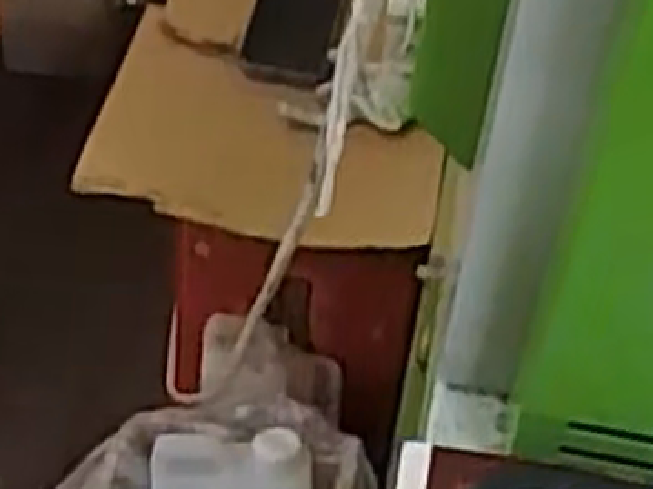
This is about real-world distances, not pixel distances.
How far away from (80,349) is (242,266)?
425 millimetres

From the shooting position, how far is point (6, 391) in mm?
1671

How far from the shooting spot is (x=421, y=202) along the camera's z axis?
4.251 feet

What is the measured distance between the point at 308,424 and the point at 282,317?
14.1cm

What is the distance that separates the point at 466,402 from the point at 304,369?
84.7 centimetres

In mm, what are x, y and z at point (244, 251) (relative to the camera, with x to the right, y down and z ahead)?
(-76, 7, 1322)

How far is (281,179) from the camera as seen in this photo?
4.160ft

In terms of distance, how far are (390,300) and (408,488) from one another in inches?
32.95

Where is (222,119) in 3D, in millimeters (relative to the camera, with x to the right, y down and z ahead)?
(-93, -113, 1280)

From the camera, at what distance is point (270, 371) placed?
136.6 centimetres

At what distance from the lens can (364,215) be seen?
50.54 inches

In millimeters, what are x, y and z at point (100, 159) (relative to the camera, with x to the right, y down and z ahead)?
(-188, -71, 1180)

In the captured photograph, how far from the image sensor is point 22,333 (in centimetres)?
171.2

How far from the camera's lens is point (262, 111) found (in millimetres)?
1291

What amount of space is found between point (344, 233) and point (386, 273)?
0.270 ft

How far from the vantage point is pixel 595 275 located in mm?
497

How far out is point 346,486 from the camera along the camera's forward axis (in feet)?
3.98
